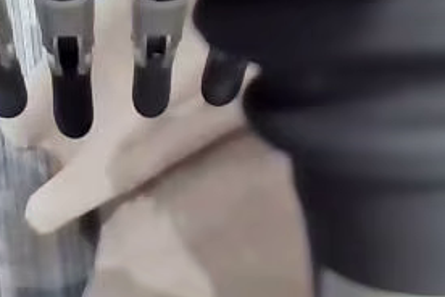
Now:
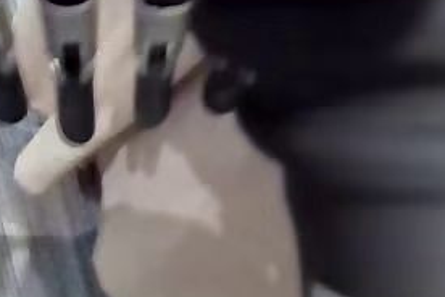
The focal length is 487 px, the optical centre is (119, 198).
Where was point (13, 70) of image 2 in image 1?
on the gripper
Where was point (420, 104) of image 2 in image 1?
on the gripper
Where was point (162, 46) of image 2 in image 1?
on the gripper
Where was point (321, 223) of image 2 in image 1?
on the gripper
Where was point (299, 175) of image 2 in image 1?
on the gripper
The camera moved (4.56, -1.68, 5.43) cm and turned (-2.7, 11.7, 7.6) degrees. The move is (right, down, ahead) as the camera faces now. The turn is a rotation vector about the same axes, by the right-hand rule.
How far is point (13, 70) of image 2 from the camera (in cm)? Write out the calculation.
Match in image 1: it moves with the camera, so can't triangulate
Depth: about 16.3 cm
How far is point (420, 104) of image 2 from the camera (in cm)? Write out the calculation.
Match in image 1: it moves with the camera, so can't triangulate
Depth: about 6.7 cm
